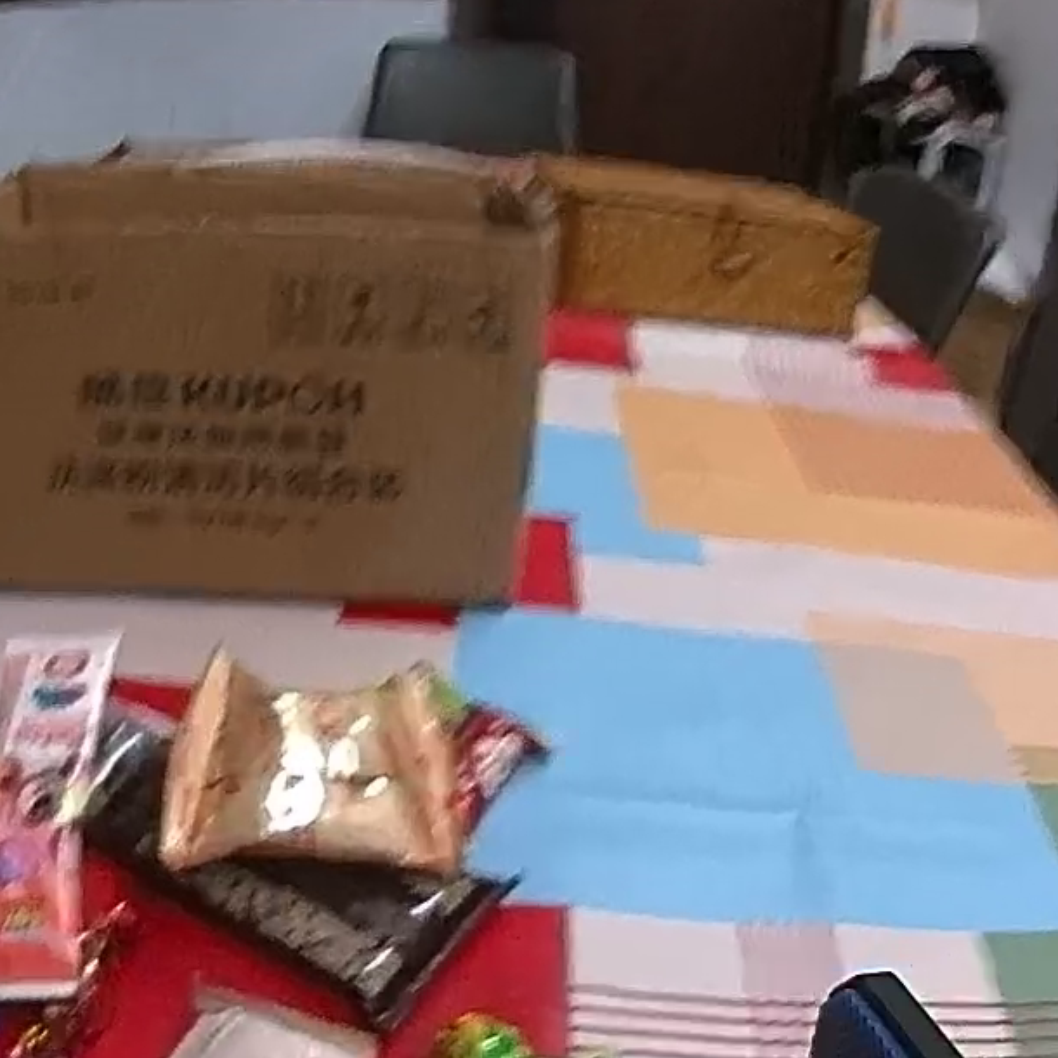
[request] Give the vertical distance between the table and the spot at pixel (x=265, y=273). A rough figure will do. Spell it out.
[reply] Five inches.
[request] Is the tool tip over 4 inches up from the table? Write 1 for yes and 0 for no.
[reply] 1.
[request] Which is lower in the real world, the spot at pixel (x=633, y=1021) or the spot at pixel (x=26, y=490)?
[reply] The spot at pixel (x=633, y=1021).
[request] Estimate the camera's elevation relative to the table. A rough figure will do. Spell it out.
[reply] Nine inches.
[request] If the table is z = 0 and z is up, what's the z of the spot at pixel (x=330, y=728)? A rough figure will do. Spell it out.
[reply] Two inches.
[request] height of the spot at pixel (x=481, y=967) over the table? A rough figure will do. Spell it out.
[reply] Zero inches.
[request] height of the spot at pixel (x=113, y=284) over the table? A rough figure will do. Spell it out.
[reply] Five inches.
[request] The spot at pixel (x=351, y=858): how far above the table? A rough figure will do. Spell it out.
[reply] One inch.
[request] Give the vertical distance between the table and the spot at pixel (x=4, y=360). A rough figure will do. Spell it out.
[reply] Four inches.
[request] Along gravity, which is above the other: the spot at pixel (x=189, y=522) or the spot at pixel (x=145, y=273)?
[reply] The spot at pixel (x=145, y=273).
